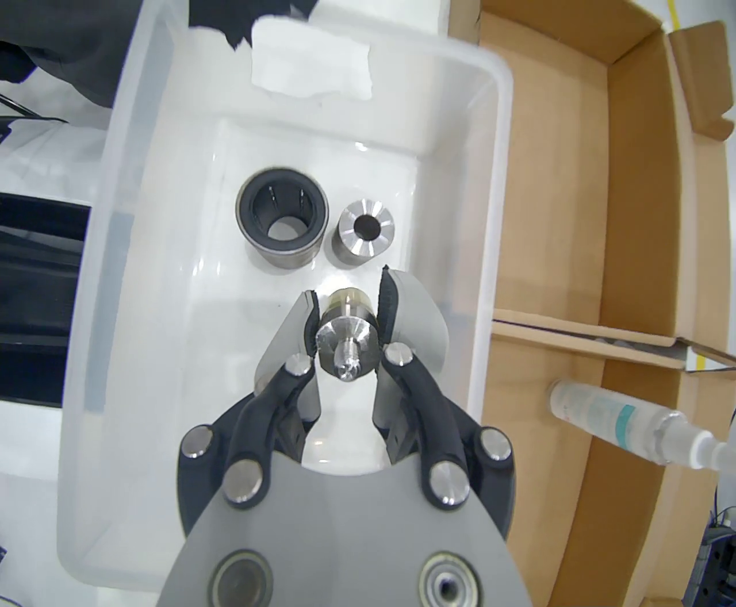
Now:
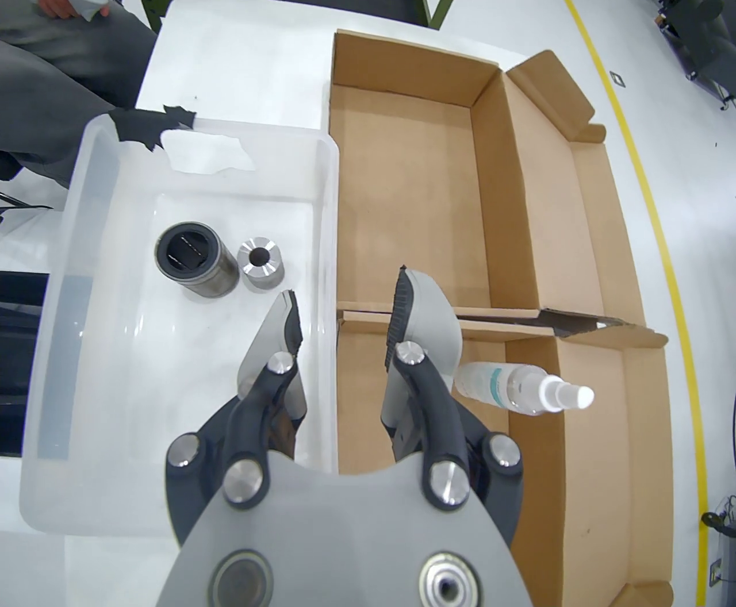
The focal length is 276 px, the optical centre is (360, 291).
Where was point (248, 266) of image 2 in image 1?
[355, 240]
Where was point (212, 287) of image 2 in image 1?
[298, 260]
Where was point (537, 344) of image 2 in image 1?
[652, 374]
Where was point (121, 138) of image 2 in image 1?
[192, 21]
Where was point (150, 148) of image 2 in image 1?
[234, 43]
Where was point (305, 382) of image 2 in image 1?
hidden
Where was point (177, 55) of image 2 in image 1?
out of view
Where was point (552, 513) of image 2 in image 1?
[625, 544]
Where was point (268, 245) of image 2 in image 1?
[379, 213]
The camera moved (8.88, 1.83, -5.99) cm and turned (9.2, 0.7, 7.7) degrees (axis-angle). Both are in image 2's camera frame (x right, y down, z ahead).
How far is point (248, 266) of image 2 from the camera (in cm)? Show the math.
Match in image 1: (355, 240)
Lens distortion: small
With the camera's turn undone = (355, 240) rotated by (-9.2, -0.7, -7.7) degrees = (348, 286)
Parallax in x = 348 - 248 = 100 px
Pixels from centre = 348 - 360 = -12 px
Depth = (focal length * move right - pixels from centre * move ahead) / parallax = (276 * 8.88 - (-12) * (-5.99)) / 100 = (2450.88 - 71.88) / 100 = 2379 / 100 = 23.8 cm
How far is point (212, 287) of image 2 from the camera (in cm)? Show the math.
Match in image 1: (298, 260)
Lens distortion: small
With the camera's turn undone = (298, 260) rotated by (-9.2, -0.7, -7.7) degrees = (294, 313)
Parallax in x = 294 - 212 = 82 px
Pixels from centre = 294 - 360 = -66 px
Depth = (focal length * move right - pixels from centre * move ahead) / parallax = (276 * 8.88 - (-66) * (-5.99)) / 82 = (2450.88 - 395.34) / 82 = 2055.54 / 82 = 25.1 cm
